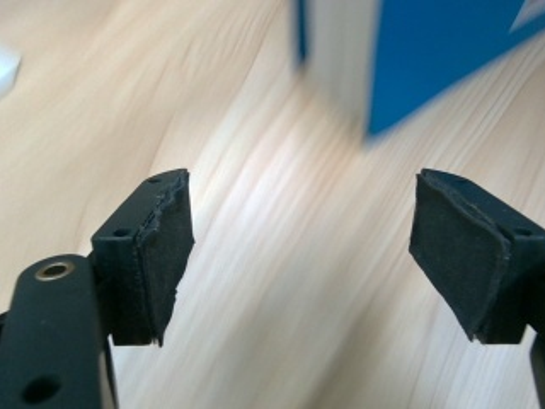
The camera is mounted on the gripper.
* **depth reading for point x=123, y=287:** 7.5 centimetres
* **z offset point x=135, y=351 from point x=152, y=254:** 4.6 centimetres
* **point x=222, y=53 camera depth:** 19.6 centimetres
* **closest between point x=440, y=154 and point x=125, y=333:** point x=125, y=333
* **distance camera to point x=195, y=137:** 16.9 centimetres
